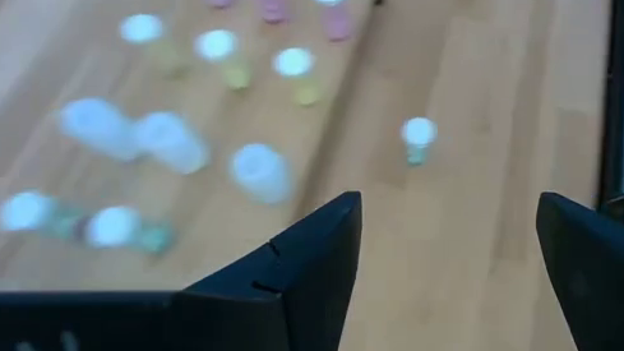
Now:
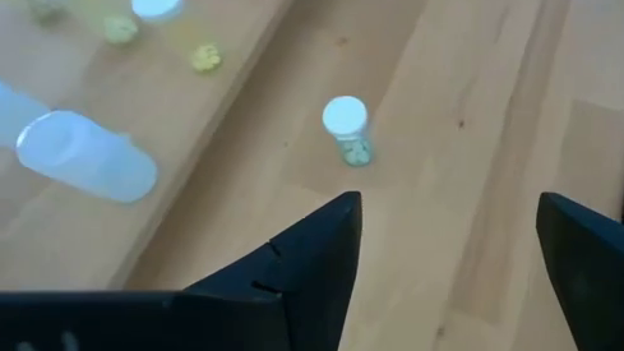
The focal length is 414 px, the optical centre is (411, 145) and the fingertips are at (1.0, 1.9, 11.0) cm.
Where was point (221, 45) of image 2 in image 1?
[315, 85]
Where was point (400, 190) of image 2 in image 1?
[447, 181]
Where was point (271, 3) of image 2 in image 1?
[344, 51]
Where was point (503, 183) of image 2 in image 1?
[517, 173]
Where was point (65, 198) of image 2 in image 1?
[229, 202]
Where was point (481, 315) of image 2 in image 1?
[516, 260]
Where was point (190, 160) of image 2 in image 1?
[306, 171]
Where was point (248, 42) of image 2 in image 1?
[334, 83]
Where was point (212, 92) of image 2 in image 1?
[316, 121]
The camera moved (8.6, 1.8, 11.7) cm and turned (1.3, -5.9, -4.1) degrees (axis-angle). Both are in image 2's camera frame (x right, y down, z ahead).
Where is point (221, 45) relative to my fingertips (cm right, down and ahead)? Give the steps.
In image 1: (315, 85)
Lens distortion: small
Corrected for the turn = (315, 85) rotated by (-1.3, 5.9, 4.1) degrees = (363, 90)
Parallax in x = 363 - 221 = 142 px
Pixels from centre = 363 - 411 = -48 px
Depth = (focal length * move right - pixels from centre * move ahead) / parallax = (414 * 8.6 - (-48) * 11.7) / 142 = (3560.4 - (-561.6)) / 142 = 4122 / 142 = 29.0 cm
Right of the camera = (x - centre x) * depth / focal length = (221 - 411) * 29.0 / 414 = -13.3 cm
Down from the camera = (y - centre y) * depth / focal length = (45 - 145) * 29.0 / 414 = -7.0 cm
Offset = (right, down, depth) - fingertips = (-13.3, -7.0, 29.0) - (1.0, 1.9, 11.0) = (-14.3, -8.9, 18.0) cm
Between the fingers? no
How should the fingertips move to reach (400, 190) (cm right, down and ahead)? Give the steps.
In image 1: (447, 181)
Lens distortion: small
Corrected for the turn = (447, 181) rotated by (-1.3, 5.9, 4.1) degrees = (488, 195)
Parallax in x = 488 - 400 = 88 px
Pixels from centre = 488 - 411 = 77 px
Depth = (focal length * move right - pixels from centre * move ahead) / parallax = (414 * 8.6 - 77 * 11.7) / 88 = (3560.4 - 900.9) / 88 = 2659.5 / 88 = 30.2 cm
Right of the camera = (x - centre x) * depth / focal length = (400 - 411) * 30.2 / 414 = -0.8 cm
Down from the camera = (y - centre y) * depth / focal length = (190 - 145) * 30.2 / 414 = 3.3 cm
Offset = (right, down, depth) - fingertips = (-0.8, 3.3, 30.2) - (1.0, 1.9, 11.0) = (-1.8, 1.4, 19.2) cm
Between the fingers? no
